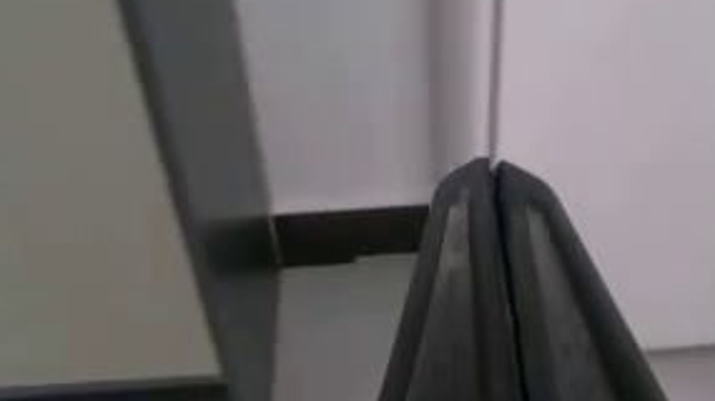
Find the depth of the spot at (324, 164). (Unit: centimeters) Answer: 71.1 centimeters
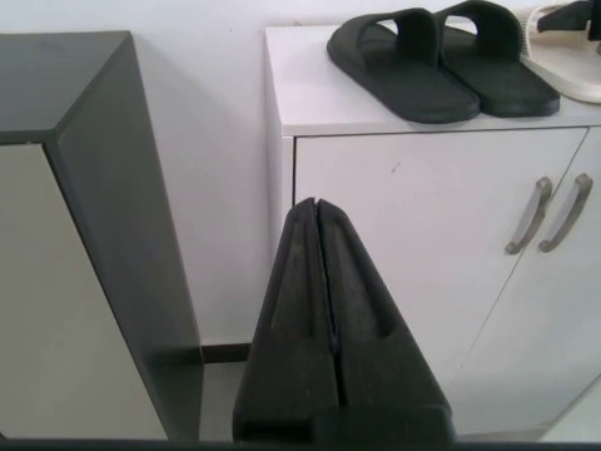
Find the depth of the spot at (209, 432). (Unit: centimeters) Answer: 69.6 centimeters
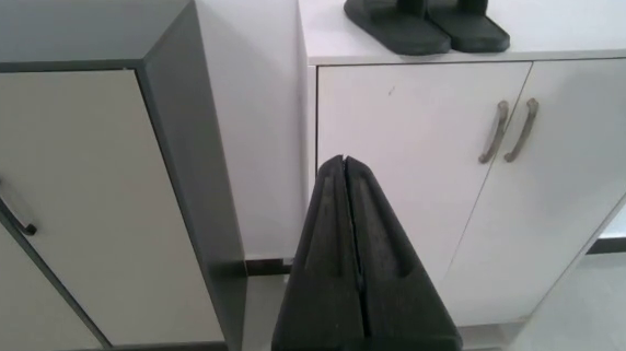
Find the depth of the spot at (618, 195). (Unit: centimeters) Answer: 45.9 centimeters
